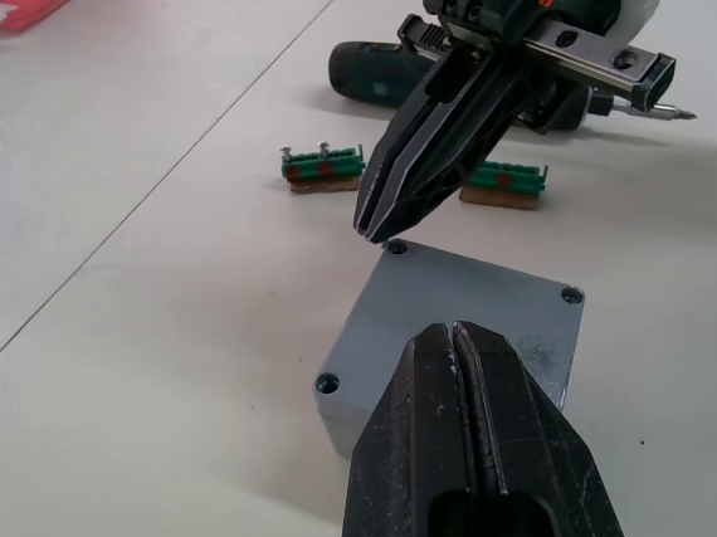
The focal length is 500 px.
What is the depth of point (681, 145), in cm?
32.6
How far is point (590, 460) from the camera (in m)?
0.063
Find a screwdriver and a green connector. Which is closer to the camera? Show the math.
Screwdriver: pixel (370, 72), depth ≈ 31.9 cm
Green connector: pixel (342, 162), depth ≈ 28.6 cm
Compare the depths: 28.6 < 31.9
Closer: green connector
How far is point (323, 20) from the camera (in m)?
0.436
